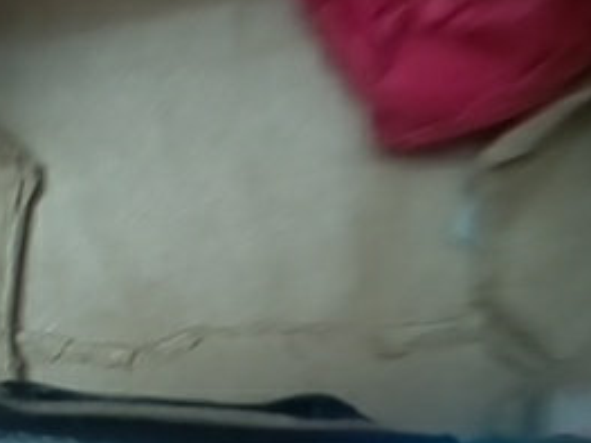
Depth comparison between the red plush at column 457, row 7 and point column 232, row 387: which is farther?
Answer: point column 232, row 387
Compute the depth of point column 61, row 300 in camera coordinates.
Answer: 16.6 centimeters
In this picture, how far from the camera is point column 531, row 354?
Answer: 17.0 centimeters
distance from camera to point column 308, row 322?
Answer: 17.0 centimeters
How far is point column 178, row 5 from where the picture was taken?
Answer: 17.1 centimeters
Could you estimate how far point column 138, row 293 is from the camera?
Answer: 16.8 centimeters
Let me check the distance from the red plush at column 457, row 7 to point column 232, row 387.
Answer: 8.9 centimeters
